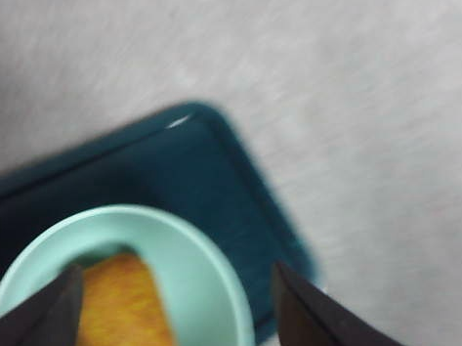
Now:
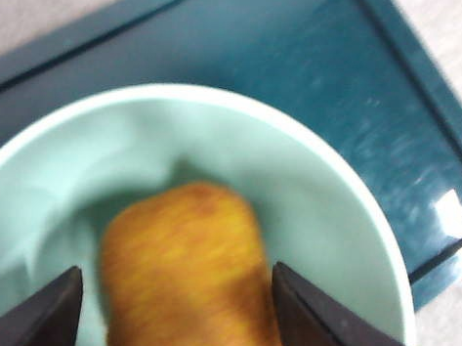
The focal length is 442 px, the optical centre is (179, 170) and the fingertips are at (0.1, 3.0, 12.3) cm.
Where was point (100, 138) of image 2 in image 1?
[79, 232]
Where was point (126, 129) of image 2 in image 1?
[94, 227]
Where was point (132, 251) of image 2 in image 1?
[89, 295]
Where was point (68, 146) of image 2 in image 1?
[63, 237]
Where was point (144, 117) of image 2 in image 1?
[104, 222]
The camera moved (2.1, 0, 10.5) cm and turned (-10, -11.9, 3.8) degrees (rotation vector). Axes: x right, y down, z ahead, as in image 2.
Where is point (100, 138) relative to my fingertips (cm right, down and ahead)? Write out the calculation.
Same point in image 1: (79, 232)
Lens distortion: small
Corrected for the turn = (79, 232) rotated by (10, 11.9, -3.8) degrees = (175, 157)
Disparity in x = 175 - 100 = 75 px
Pixels from centre = 175 - 179 = -4 px
Depth = (focal length * move right - pixels from centre * move ahead) / disparity = (442 * 2.1 - (-4) * 10.5) / 75 = (928.2 - (-42)) / 75 = 970.2 / 75 = 12.9 cm
Right of the camera = (x - centre x) * depth / focal length = (100 - 179) * 12.9 / 442 = -2.3 cm
Down from the camera = (y - centre y) * depth / focal length = (138 - 170) * 12.9 / 442 = -0.9 cm
Offset = (right, down, depth) - fingertips = (-2.3, -0.9, 12.9) - (0.1, 3.0, 12.3) = (-2.4, -3.9, 0.6) cm
If I closed now, would that point be between the fingertips? no
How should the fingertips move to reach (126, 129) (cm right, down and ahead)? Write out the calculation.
Same point in image 1: (94, 227)
Lens distortion: small
Corrected for the turn = (94, 227) rotated by (10, 11.9, -3.8) degrees = (189, 151)
Disparity in x = 189 - 126 = 63 px
Pixels from centre = 189 - 179 = 10 px
Depth = (focal length * move right - pixels from centre * move ahead) / disparity = (442 * 2.1 - 10 * 10.5) / 63 = (928.2 - 105) / 63 = 823.2 / 63 = 13.1 cm
Right of the camera = (x - centre x) * depth / focal length = (126 - 179) * 13.1 / 442 = -1.6 cm
Down from the camera = (y - centre y) * depth / focal length = (129 - 170) * 13.1 / 442 = -1.2 cm
Offset = (right, down, depth) - fingertips = (-1.6, -1.2, 13.1) - (0.1, 3.0, 12.3) = (-1.7, -4.2, 0.8) cm
If I closed now, would that point be between the fingertips? no
